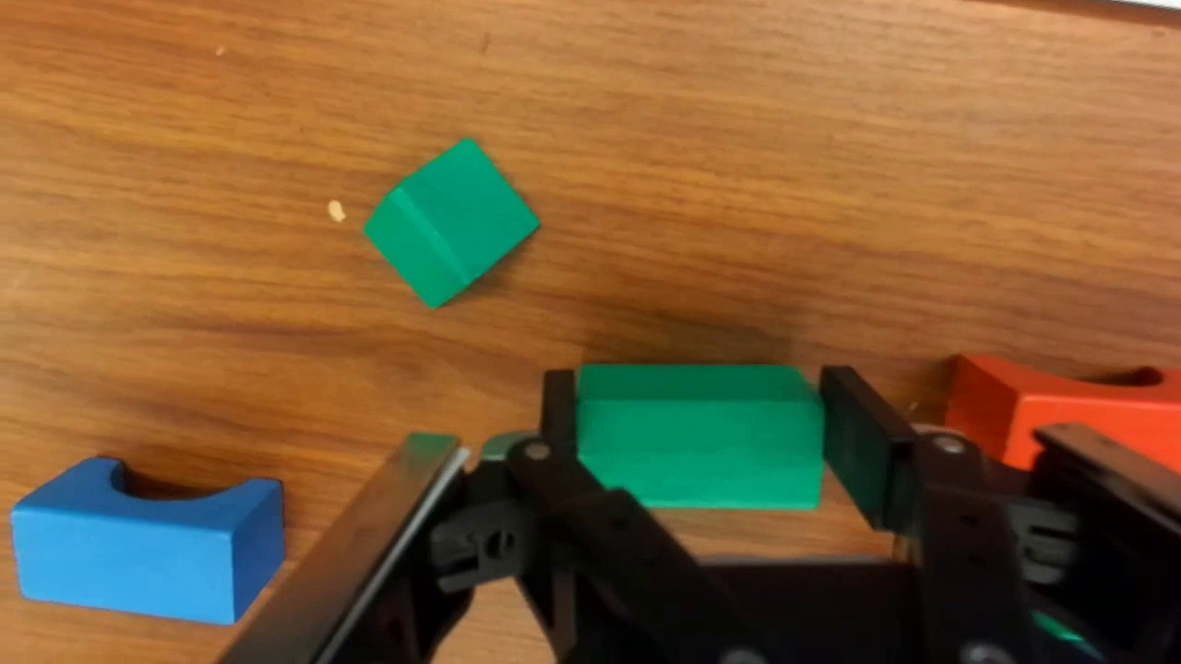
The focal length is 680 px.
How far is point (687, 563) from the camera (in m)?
0.087
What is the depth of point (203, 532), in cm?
17.6
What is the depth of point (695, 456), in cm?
16.0
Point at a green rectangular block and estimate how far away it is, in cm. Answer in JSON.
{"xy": [696, 451], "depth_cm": 16.0}
